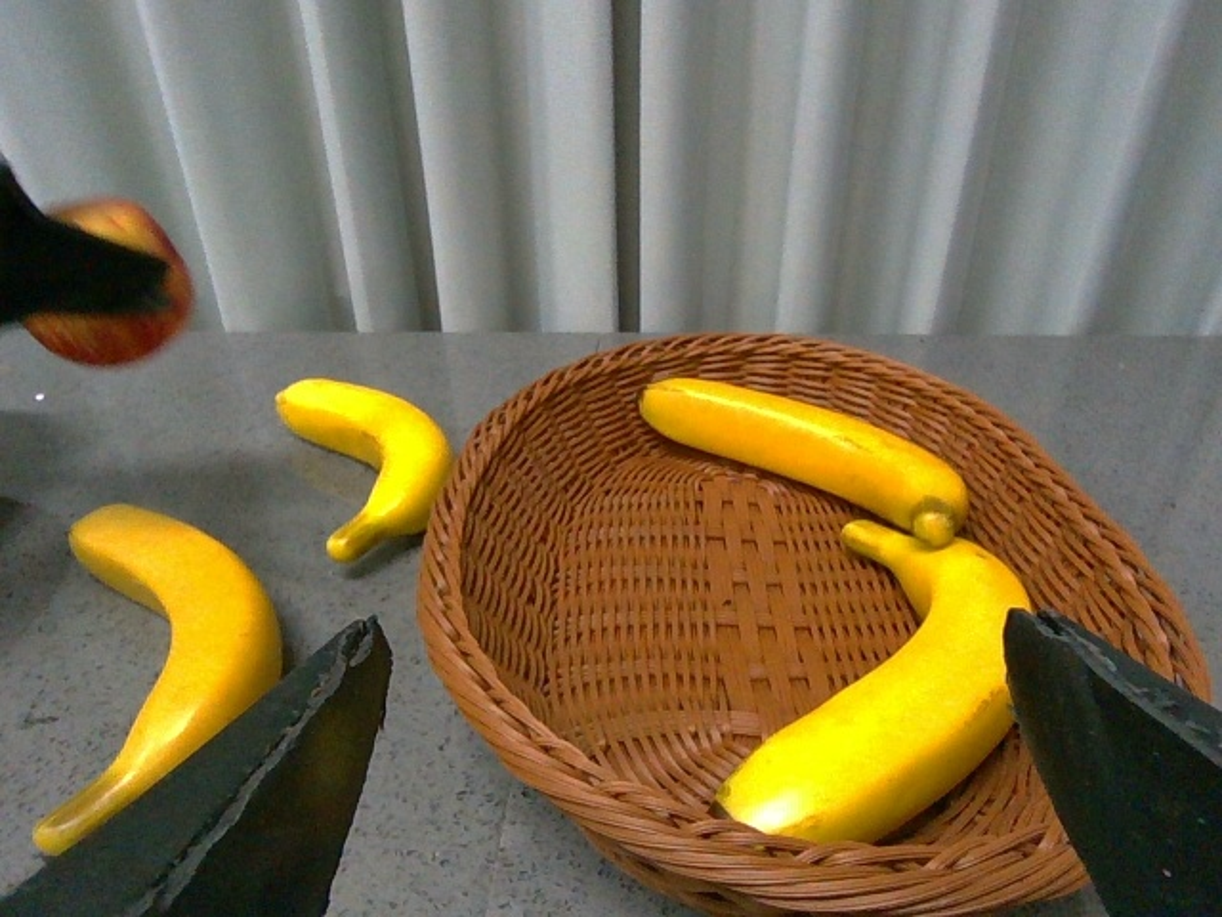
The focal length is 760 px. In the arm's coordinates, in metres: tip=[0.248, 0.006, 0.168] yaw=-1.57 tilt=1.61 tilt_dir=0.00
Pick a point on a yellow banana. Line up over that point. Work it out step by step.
Yellow banana: pixel (829, 449)
Spot straight below the gripper: below the image
Offset right in the image ≈ 0.095 m
Offset up in the image ≈ 0.258 m
Image right, in the arm's axes = (cos(yaw), sin(yaw)) = (cos(-1.57), sin(-1.57)) = (0.001, -1.000)
Image up, in the arm's axes = (-sin(yaw), cos(yaw)) = (1.000, 0.001)
Move = offset right · image right + offset up · image up = 0.095 · (0.001, -1.000) + 0.258 · (1.000, 0.001) = (0.258, -0.095) m
Goal = tip + move = (0.248, 0.006) + (0.258, -0.095) = (0.506, -0.089) m
Distance to move = √(0.258² + (-0.095)²) = 0.275 m
Lined up already (within 0.02 m)? 0.275 ≥ 0.02, so no
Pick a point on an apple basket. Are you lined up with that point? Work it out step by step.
Apple basket: pixel (642, 602)
Spot straight below the gripper: below the image
Offset right in the image ≈ 0.000 m
Offset up in the image ≈ 0.185 m
Image right, in the arm's axes = (cos(yaw), sin(yaw)) = (cos(-1.57), sin(-1.57)) = (0.001, -1.000)
Image up, in the arm's axes = (-sin(yaw), cos(yaw)) = (1.000, 0.001)
Move = offset right · image right + offset up · image up = 0.000 · (0.001, -1.000) + 0.185 · (1.000, 0.001) = (0.185, 0.000) m
Goal = tip + move = (0.248, 0.006) + (0.185, 0.000) = (0.433, 0.006) m
Distance to move = √(0.185² + 0.000²) = 0.185 m
Lined up (within 0.02 m)? 0.185 ≥ 0.02, so no
